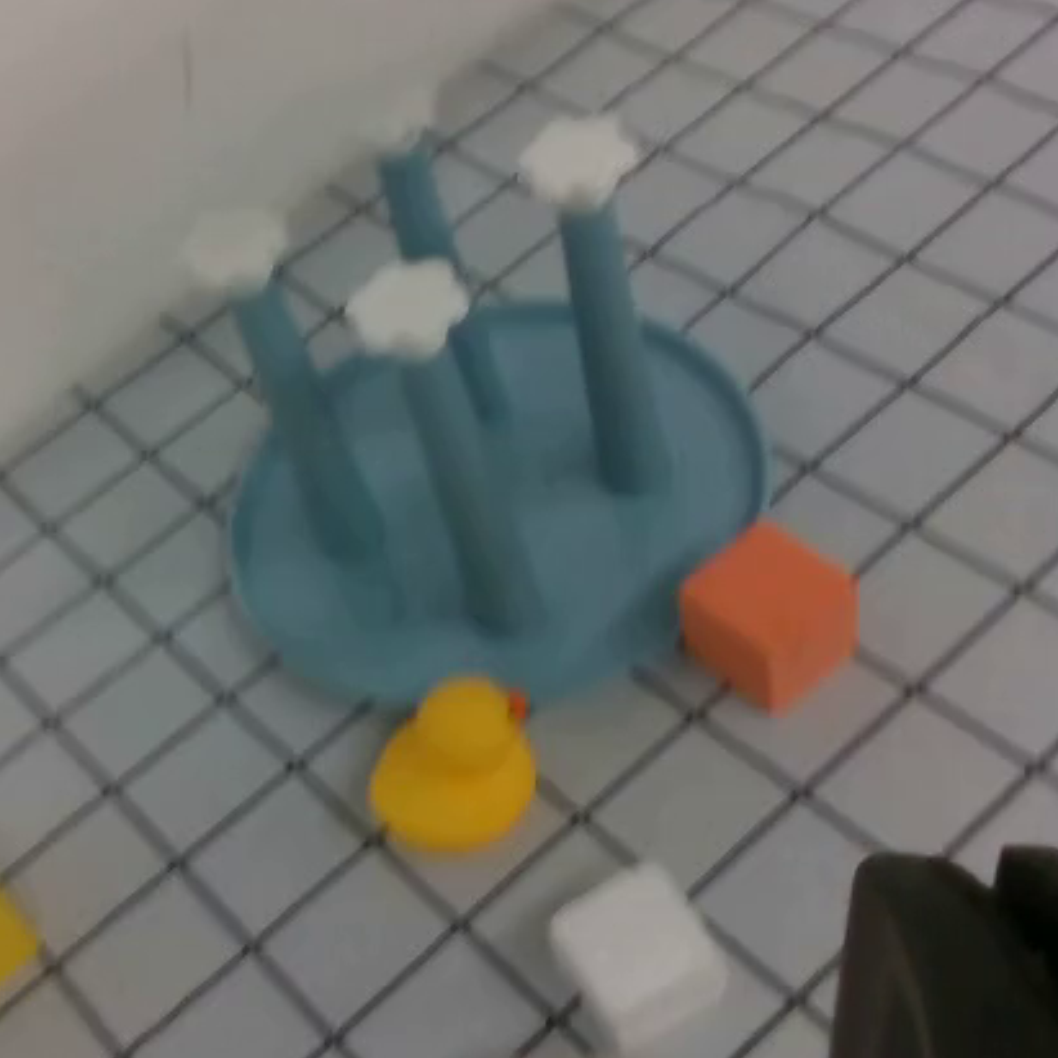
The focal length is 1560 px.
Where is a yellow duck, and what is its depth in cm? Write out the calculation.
Pixel: (454, 783)
Endpoints: (422, 845), (500, 689)
Span in pixels = √((500 − 422)² + (845 − 689)²) = 174 px
Actual span ≈ 5.2 cm
Distance from the camera = focal length × actual span / span in pixels = 1560 × 5.2 / 174 = 46.6 cm
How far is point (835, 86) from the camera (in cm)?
65.8
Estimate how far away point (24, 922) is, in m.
0.481
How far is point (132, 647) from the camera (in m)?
0.556
